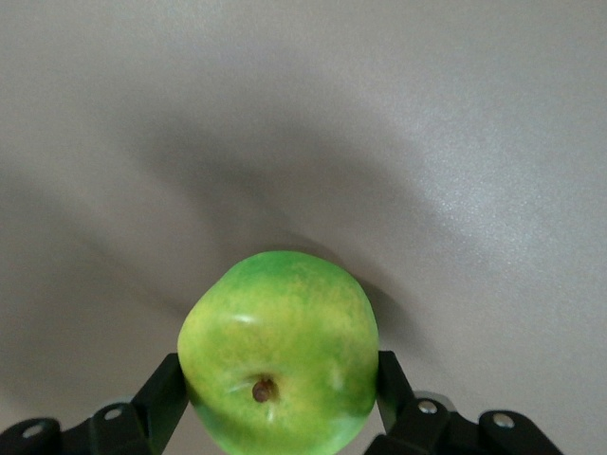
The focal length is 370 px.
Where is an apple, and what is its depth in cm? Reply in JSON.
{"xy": [279, 341], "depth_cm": 11.6}
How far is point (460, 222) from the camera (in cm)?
16.4
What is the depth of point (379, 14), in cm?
15.7
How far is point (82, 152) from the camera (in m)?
0.191
